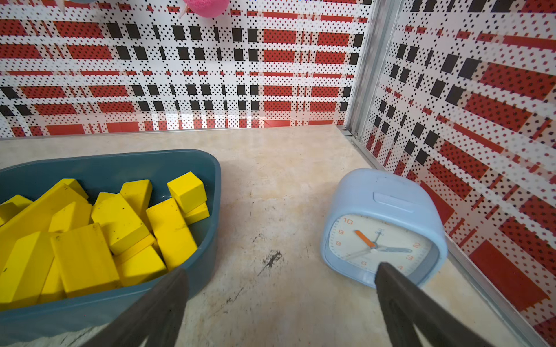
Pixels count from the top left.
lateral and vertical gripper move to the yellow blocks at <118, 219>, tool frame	Left 161 millimetres; down 38 millimetres.
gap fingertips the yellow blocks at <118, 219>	187 millimetres.
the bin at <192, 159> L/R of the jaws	Left.
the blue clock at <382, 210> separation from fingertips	98 millimetres.
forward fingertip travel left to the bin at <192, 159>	160 millimetres.
